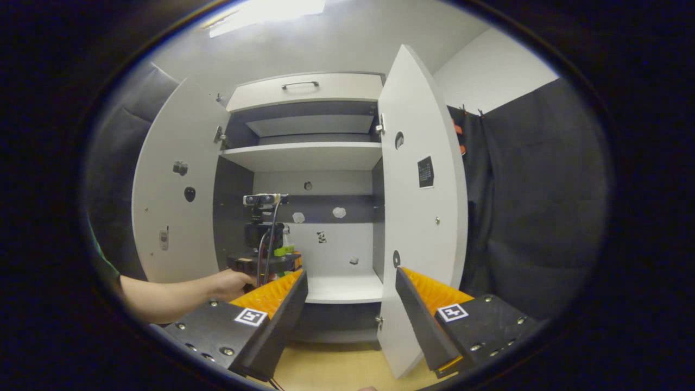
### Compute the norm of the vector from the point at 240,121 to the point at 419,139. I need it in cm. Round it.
60

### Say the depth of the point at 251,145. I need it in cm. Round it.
62

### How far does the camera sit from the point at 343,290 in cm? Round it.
49

